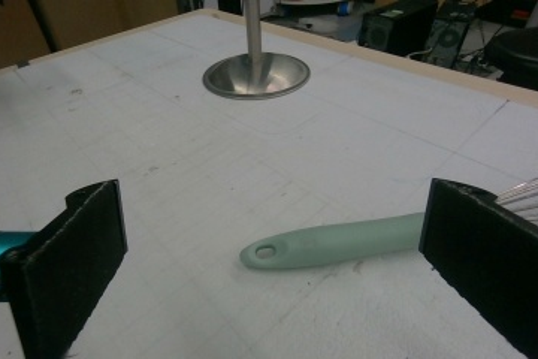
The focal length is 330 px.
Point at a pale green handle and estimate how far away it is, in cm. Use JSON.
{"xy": [317, 246], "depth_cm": 20.5}
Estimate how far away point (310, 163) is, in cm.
29.5
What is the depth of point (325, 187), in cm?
27.1
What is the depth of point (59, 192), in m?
0.296
